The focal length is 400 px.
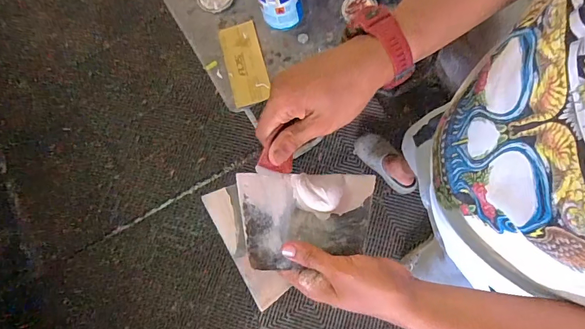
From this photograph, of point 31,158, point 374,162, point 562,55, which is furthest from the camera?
point 31,158

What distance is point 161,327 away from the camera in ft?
4.938

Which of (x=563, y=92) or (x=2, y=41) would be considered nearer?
(x=563, y=92)

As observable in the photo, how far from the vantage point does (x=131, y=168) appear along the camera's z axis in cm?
172.3

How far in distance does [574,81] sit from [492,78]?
0.106m

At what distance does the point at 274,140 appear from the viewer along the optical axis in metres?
0.386

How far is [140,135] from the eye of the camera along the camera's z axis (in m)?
1.775

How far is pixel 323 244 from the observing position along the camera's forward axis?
1.316 feet

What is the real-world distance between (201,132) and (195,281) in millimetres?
613

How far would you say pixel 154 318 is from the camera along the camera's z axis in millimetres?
1513

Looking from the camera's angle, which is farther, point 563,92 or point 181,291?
point 181,291

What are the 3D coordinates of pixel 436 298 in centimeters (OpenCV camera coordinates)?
(13.9, 12.9, 36.1)

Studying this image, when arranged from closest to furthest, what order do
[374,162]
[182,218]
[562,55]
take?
[562,55]
[374,162]
[182,218]

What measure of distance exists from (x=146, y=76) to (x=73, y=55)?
330 millimetres

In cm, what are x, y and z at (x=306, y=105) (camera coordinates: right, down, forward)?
(1.4, -5.3, 36.9)

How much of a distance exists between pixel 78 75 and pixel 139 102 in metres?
0.320

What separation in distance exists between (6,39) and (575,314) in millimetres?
2176

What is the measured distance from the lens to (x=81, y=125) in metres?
1.893

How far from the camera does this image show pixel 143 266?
158.5cm

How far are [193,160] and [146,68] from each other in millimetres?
511

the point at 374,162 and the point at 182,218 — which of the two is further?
the point at 182,218

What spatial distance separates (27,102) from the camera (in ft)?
6.044

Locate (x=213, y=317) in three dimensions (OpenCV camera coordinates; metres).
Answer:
(-0.289, 0.575, 1.477)
